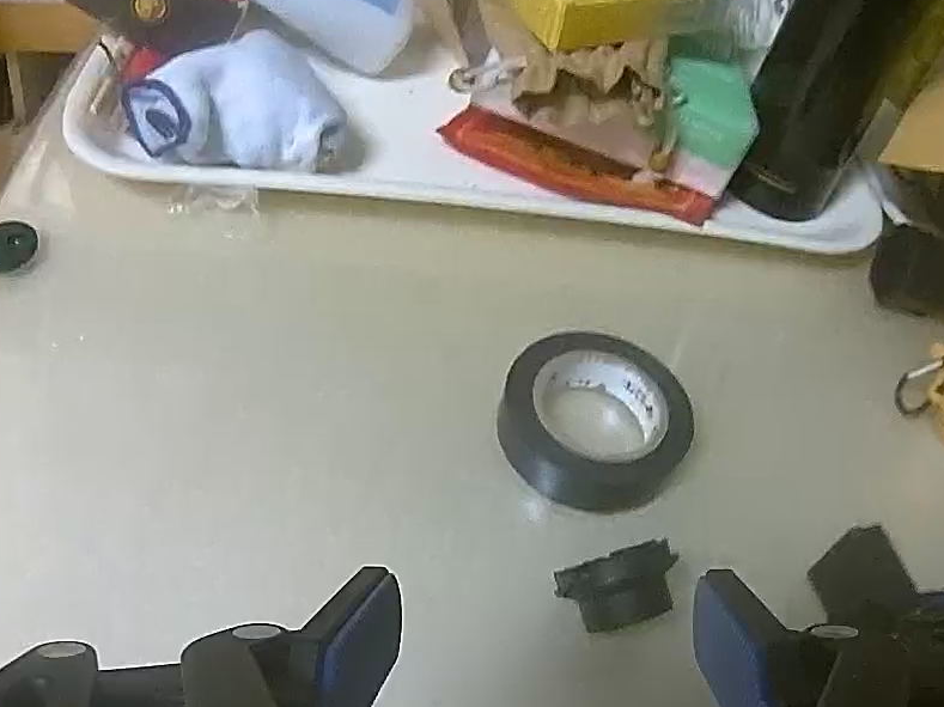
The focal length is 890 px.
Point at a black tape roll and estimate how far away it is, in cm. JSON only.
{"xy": [579, 359], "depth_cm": 34.1}
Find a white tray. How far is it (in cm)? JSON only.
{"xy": [400, 159], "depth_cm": 41.1}
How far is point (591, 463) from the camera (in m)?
0.310
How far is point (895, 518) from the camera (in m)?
0.349
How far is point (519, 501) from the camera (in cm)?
31.3
